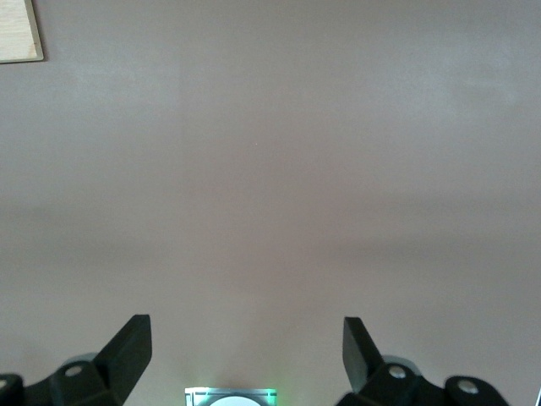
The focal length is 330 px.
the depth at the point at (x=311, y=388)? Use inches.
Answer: Somewhere near 27.4 in.
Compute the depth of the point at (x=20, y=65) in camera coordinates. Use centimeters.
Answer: Depth: 53.9 cm.
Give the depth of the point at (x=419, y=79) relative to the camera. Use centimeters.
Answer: 54.6 cm.
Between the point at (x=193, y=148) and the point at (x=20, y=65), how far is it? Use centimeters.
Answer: It's about 31.1 cm.
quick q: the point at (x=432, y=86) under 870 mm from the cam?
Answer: yes
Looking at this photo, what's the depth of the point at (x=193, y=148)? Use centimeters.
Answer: That's 57.4 cm.
